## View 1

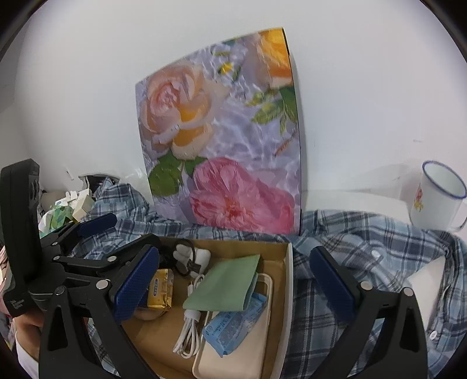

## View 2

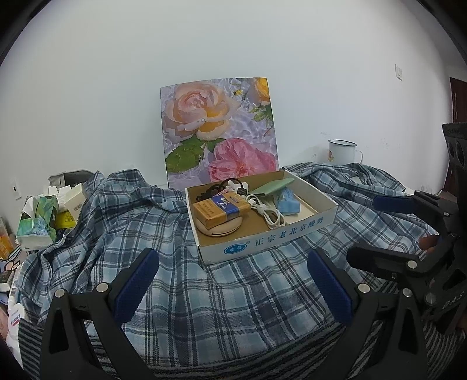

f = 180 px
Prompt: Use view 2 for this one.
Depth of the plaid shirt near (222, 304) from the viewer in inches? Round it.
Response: ~7 inches

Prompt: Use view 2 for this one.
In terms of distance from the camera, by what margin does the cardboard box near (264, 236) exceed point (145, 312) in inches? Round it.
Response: ~3 inches

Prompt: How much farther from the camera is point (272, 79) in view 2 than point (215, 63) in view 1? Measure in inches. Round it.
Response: 11 inches

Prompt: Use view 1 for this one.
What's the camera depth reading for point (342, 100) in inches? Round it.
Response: ~9 inches

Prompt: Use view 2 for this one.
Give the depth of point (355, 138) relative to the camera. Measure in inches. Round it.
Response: ~24 inches

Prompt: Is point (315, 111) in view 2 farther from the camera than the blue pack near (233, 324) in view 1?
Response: Yes

